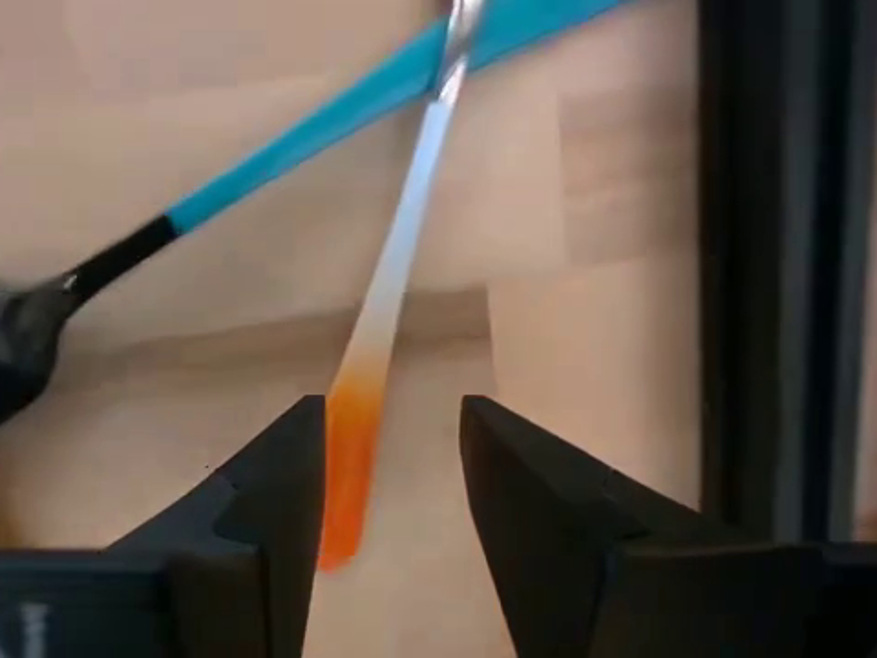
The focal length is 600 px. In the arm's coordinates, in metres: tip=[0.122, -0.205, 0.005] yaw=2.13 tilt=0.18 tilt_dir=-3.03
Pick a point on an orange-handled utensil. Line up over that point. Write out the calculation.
Orange-handled utensil: at (373, 348)
Going straight down, the gripper lands at: (392, 396)
Error right in the image ≈ -0.005 m
Error up in the image ≈ 0.011 m
Image right, in the arm's axes = (cos(yaw), sin(yaw)) = (cos(2.13), sin(2.13)) = (-0.531, 0.848)
Image up, in the arm's axes = (-sin(yaw), cos(yaw)) = (-0.848, -0.531)
Move = error right · image right + error up · image up = -0.005 · (-0.531, 0.848) + 0.011 · (-0.848, -0.531) = (-0.007, -0.010) m
Target = tip + move = (0.122, -0.205) + (-0.007, -0.010) = (0.115, -0.215) m
Length of the move = √((-0.007)² + (-0.010)²) = 0.012 m
Lined up already (within 0.02 m)? 0.012 < 0.02, so yes
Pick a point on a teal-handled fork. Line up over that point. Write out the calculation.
Teal-handled fork: at (44, 313)
Going straight down, the gripper lands at: (392, 396)
Error right in the image ≈ -0.068 m
Error up in the image ≈ 0.020 m
Image right, in the arm's axes = (cos(yaw), sin(yaw)) = (cos(2.13), sin(2.13)) = (-0.531, 0.848)
Image up, in the arm's axes = (-sin(yaw), cos(yaw)) = (-0.848, -0.531)
Move = error right · image right + error up · image up = -0.068 · (-0.531, 0.848) + 0.020 · (-0.848, -0.531) = (0.019, -0.068) m
Target = tip + move = (0.122, -0.205) + (0.019, -0.068) = (0.141, -0.273) m
Length of the move = √(0.019² + (-0.068)²) = 0.071 m
Lined up already (within 0.02 m)? 0.071 ≥ 0.02, so no
